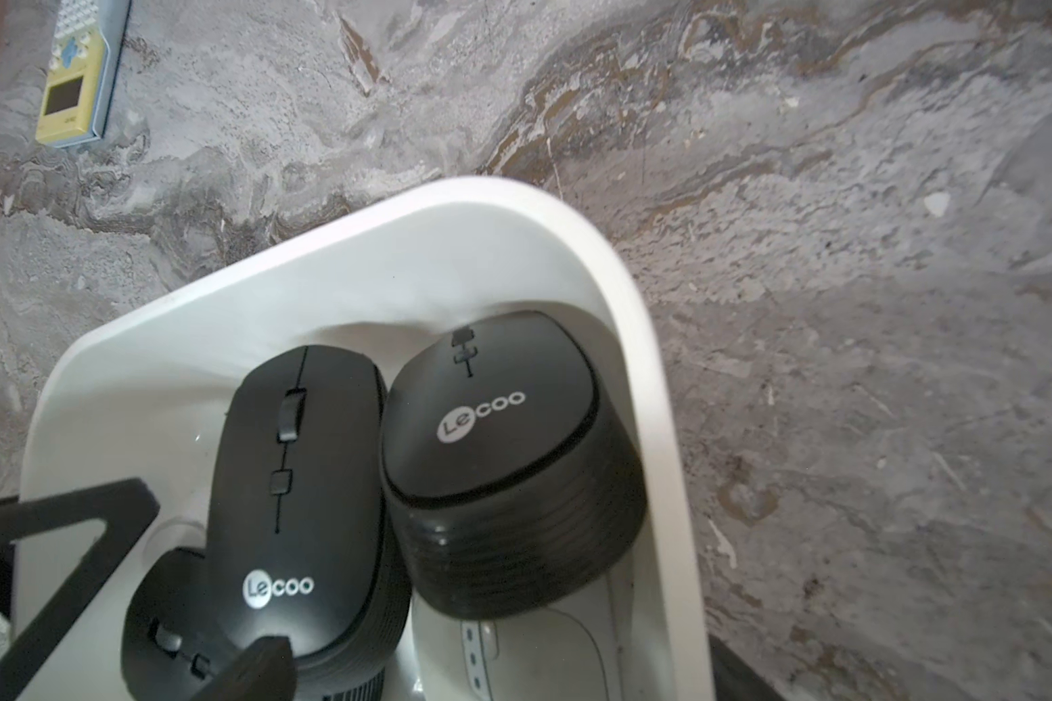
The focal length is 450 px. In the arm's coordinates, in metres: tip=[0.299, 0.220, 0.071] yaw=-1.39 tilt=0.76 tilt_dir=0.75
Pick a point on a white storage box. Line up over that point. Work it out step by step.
White storage box: pixel (413, 289)
Going straight down, the gripper lands at: (576, 595)
Gap right in the image ≈ -0.034 m
Gap up in the image ≈ 0.088 m
Image right, in the arm's axes = (cos(yaw), sin(yaw)) = (cos(-1.39), sin(-1.39)) = (0.180, -0.984)
Image up, in the arm's axes = (-sin(yaw), cos(yaw)) = (0.984, 0.180)
Move = gap right × image right + gap up × image up = -0.034 × (0.180, -0.984) + 0.088 × (0.984, 0.180) = (0.080, 0.049) m
Target = tip + move = (0.299, 0.220) + (0.080, 0.049) = (0.379, 0.269) m
Length of the move = √(0.080² + 0.049²) = 0.094 m
Lined up already (within 0.02 m)? 0.094 ≥ 0.02, so no
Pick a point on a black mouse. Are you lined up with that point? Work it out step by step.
Black mouse: pixel (309, 579)
Going straight down, the gripper lands at: (576, 595)
Gap right in the image ≈ -0.053 m
Gap up in the image ≈ 0.011 m
Image right, in the arm's axes = (cos(yaw), sin(yaw)) = (cos(-1.39), sin(-1.39)) = (0.180, -0.984)
Image up, in the arm's axes = (-sin(yaw), cos(yaw)) = (0.984, 0.180)
Move = gap right × image right + gap up × image up = -0.053 × (0.180, -0.984) + 0.011 × (0.984, 0.180) = (0.001, 0.054) m
Target = tip + move = (0.299, 0.220) + (0.001, 0.054) = (0.300, 0.274) m
Length of the move = √(0.001² + 0.054²) = 0.054 m
Lined up (within 0.02 m)? 0.054 ≥ 0.02, so no
